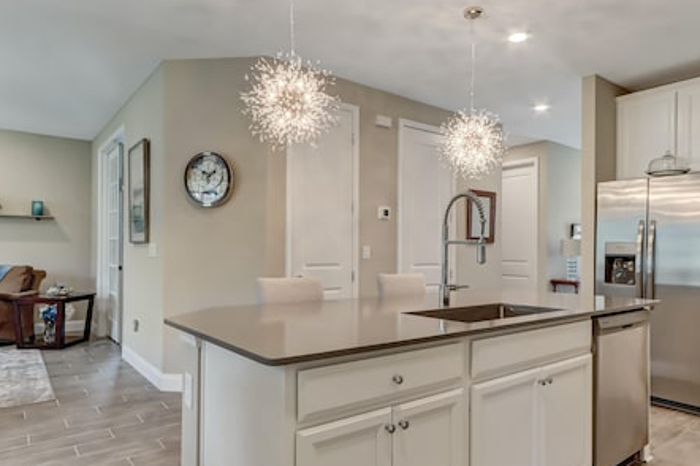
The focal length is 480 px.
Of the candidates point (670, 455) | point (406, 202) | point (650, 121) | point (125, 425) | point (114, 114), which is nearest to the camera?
point (670, 455)

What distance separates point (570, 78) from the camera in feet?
13.8

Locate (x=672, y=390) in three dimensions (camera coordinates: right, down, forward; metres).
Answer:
(2.48, 1.21, 3.39)

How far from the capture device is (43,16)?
11.6 feet

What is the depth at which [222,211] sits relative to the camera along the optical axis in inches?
162

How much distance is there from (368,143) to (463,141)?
1156 mm

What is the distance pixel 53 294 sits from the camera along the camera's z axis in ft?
20.0

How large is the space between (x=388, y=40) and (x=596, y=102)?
78.3 inches

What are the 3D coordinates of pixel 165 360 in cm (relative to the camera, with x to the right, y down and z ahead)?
(-152, 107, 416)

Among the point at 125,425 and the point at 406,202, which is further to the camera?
the point at 406,202

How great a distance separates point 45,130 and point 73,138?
0.43m

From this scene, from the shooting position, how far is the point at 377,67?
13.6 ft

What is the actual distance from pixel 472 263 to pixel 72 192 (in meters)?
5.87

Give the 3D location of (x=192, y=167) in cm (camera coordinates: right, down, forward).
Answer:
(-128, -54, 412)

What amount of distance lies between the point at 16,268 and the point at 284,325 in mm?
5796

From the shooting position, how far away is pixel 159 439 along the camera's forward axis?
3.07 m

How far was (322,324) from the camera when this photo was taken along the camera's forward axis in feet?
5.94

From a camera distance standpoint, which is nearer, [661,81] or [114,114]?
[661,81]

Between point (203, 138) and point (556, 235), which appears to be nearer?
point (203, 138)

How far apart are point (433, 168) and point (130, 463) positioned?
3747 mm

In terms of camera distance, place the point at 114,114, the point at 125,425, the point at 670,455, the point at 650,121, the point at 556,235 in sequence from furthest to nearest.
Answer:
the point at 556,235 > the point at 114,114 > the point at 650,121 > the point at 125,425 > the point at 670,455

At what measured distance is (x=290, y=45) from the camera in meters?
3.77

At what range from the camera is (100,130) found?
690cm
